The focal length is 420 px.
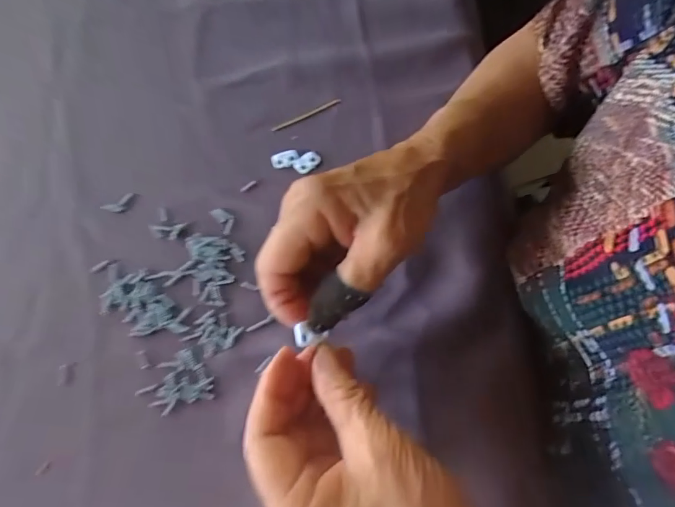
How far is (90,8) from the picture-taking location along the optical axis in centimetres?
39.6

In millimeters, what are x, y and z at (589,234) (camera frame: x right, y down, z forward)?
(130, -10, 218)

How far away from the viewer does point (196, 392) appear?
262 millimetres

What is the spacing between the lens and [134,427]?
254 mm

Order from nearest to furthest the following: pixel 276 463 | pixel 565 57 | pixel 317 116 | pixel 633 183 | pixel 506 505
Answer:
pixel 276 463, pixel 633 183, pixel 506 505, pixel 565 57, pixel 317 116

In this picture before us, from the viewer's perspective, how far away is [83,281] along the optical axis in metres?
0.292

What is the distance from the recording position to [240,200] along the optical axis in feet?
1.016

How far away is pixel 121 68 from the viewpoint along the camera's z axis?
36.8cm

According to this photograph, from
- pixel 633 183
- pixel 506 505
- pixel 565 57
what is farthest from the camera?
pixel 565 57

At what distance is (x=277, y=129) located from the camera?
336 mm

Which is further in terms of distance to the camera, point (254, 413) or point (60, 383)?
point (60, 383)

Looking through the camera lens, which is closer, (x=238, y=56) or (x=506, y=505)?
(x=506, y=505)

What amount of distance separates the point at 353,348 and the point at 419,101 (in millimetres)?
209

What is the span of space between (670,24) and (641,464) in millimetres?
199

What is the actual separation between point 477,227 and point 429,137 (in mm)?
95

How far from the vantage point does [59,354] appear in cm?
27.1

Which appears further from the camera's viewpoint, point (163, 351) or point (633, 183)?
point (163, 351)

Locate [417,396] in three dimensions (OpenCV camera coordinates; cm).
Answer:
(4.9, 8.7, 25.8)

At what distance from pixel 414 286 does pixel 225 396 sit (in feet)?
0.460

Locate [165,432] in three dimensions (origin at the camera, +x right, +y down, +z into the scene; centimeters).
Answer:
(-10.2, 10.6, 25.2)

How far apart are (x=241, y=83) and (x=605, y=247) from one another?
291 millimetres

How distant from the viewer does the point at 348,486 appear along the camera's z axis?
17.7 cm

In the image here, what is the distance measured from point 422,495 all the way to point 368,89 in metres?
0.292
